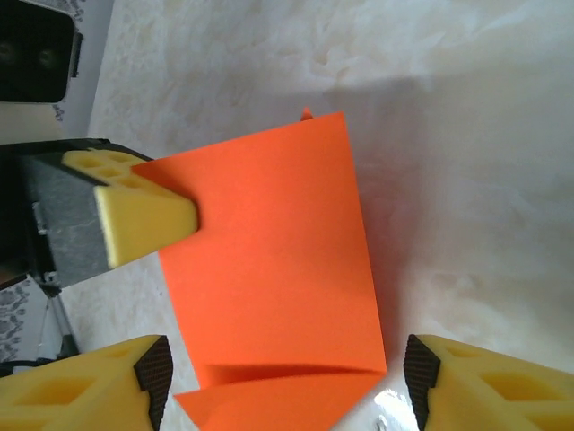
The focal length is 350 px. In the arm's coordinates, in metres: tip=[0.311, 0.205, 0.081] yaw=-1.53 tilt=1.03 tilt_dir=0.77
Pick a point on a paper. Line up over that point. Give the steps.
Paper: pixel (278, 261)
Going straight down, the gripper lands at: (418, 336)
Gap right in the image ≈ -0.036 m
Gap up in the image ≈ 0.030 m
Image right, in the arm's axes = (cos(yaw), sin(yaw)) = (cos(-1.53), sin(-1.53)) = (0.041, -0.999)
Image up, in the arm's axes = (-sin(yaw), cos(yaw)) = (0.999, 0.041)
Move = gap right × image right + gap up × image up = -0.036 × (0.041, -0.999) + 0.030 × (0.999, 0.041) = (0.028, 0.037) m
Goal = tip + move = (0.311, 0.205) + (0.028, 0.037) = (0.339, 0.242) m
Distance to move = √(0.028² + 0.037²) = 0.046 m
Already lined up (within 0.02 m)? 0.046 ≥ 0.02, so no
